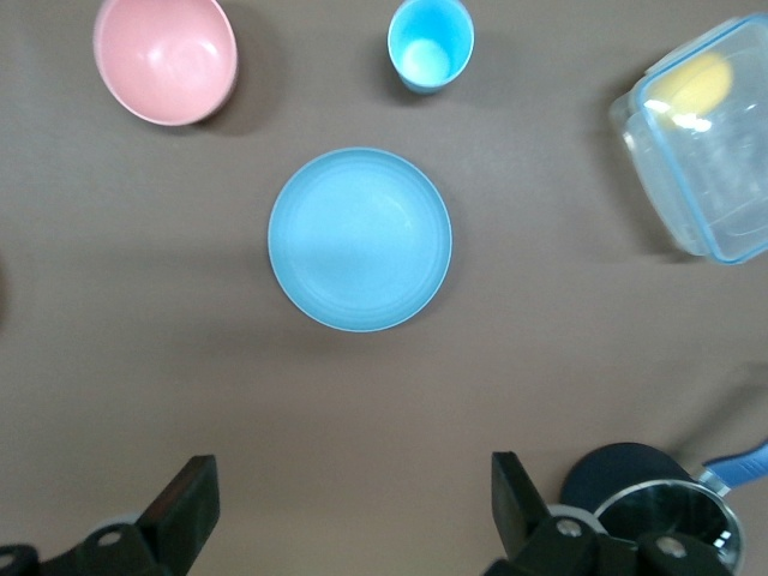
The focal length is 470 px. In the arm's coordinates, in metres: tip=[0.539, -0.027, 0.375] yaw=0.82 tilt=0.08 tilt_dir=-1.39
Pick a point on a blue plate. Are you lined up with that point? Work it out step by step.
Blue plate: at (358, 222)
Spot straight below the gripper: (389, 283)
Offset right in the image ~ -0.034 m
Offset up in the image ~ 0.069 m
Image right, in the arm's axes = (cos(yaw), sin(yaw)) = (cos(0.82), sin(0.82)) = (0.682, 0.731)
Image up, in the arm's axes = (-sin(yaw), cos(yaw)) = (-0.731, 0.682)
Move = offset right * image right + offset up * image up = -0.034 * (0.682, 0.731) + 0.069 * (-0.731, 0.682) = (-0.074, 0.022) m
Target = tip + move = (0.539, -0.027) + (-0.074, 0.022) = (0.465, -0.005) m
Length of the move = sqrt((-0.074)**2 + 0.022**2) = 0.077 m
Lined up (within 0.02 m)? 0.077 >= 0.02, so no
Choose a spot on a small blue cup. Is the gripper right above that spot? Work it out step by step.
Small blue cup: at (430, 39)
Spot straight below the gripper: (389, 283)
Offset right in the image ~ 0.045 m
Offset up in the image ~ 0.257 m
Image right, in the arm's axes = (cos(yaw), sin(yaw)) = (cos(0.82), sin(0.82)) = (0.682, 0.731)
Image up, in the arm's axes = (-sin(yaw), cos(yaw)) = (-0.731, 0.682)
Move = offset right * image right + offset up * image up = 0.045 * (0.682, 0.731) + 0.257 * (-0.731, 0.682) = (-0.157, 0.208) m
Target = tip + move = (0.539, -0.027) + (-0.157, 0.208) = (0.382, 0.181) m
Length of the move = sqrt((-0.157)**2 + 0.208**2) = 0.261 m
Lined up (within 0.02 m)? 0.261 >= 0.02, so no
